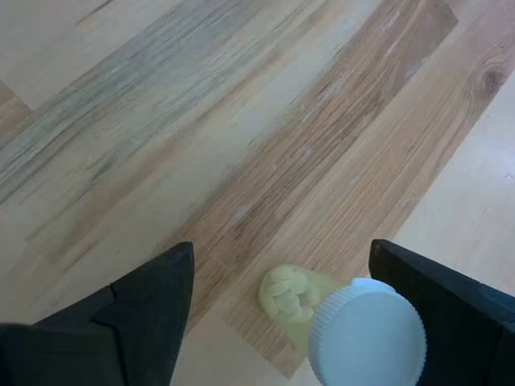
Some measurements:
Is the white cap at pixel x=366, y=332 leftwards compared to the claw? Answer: No
